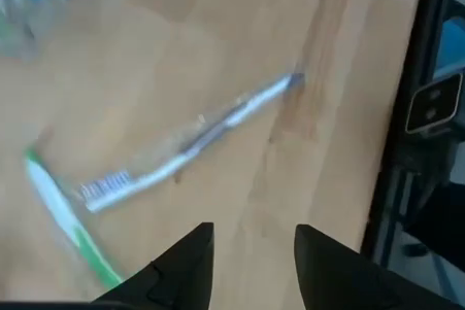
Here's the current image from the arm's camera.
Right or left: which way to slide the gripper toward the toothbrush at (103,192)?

left

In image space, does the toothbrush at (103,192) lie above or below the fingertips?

above

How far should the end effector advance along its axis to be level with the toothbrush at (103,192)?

105 mm

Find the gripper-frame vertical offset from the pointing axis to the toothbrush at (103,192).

down: 27 mm

